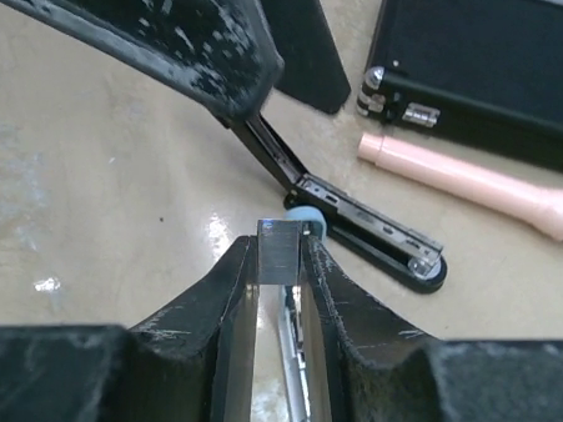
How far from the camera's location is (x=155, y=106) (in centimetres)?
49.6

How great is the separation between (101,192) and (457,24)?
0.402 metres

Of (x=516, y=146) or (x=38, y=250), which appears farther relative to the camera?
(x=516, y=146)

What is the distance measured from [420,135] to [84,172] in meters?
0.336

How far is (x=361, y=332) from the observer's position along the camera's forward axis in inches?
3.02

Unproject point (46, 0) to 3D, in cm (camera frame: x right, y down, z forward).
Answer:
(-4.0, -3.6, 8.2)

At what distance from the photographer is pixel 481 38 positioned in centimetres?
50.8

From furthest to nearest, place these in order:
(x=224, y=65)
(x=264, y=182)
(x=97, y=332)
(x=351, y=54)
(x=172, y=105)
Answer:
(x=351, y=54), (x=172, y=105), (x=264, y=182), (x=224, y=65), (x=97, y=332)

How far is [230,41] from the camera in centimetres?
8.1

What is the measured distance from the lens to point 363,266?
0.437 metres

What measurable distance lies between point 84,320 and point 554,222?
1.357 ft

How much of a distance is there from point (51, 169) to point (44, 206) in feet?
0.129

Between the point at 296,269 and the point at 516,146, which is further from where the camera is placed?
the point at 516,146

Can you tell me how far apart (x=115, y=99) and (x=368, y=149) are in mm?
260

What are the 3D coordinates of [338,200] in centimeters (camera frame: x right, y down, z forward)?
(5.0, -1.0, 43.4)

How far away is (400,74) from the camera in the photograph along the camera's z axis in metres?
0.467

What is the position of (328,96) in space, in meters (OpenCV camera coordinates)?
(0.016, -0.040, 0.169)

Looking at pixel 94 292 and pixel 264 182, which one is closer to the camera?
pixel 94 292

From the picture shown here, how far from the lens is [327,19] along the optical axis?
58.5 cm

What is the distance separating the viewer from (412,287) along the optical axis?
427 millimetres

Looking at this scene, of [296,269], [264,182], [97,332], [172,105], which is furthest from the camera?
[172,105]

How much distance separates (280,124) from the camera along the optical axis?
50.2 centimetres

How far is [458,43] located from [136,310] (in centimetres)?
40.6
